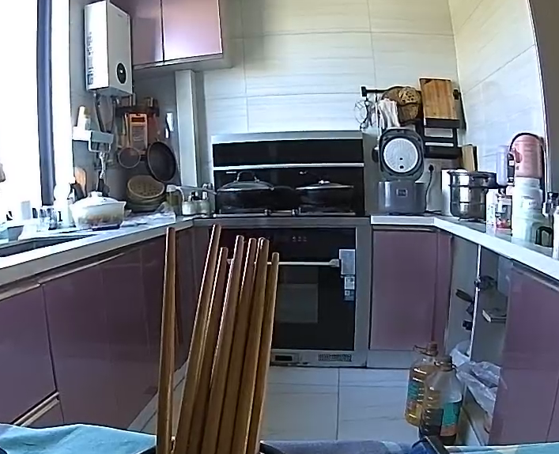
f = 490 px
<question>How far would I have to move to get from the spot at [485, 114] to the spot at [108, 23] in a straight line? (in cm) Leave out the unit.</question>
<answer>201.4</answer>
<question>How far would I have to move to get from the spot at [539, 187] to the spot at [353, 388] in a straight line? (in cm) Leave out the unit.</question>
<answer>122.4</answer>
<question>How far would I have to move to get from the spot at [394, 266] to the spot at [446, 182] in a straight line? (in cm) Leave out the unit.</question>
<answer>49.0</answer>
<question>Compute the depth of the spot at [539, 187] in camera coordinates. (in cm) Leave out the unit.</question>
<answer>160.8</answer>
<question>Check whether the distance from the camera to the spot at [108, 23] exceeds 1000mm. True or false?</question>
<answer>true</answer>
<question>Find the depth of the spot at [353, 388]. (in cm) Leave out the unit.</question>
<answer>215.8</answer>
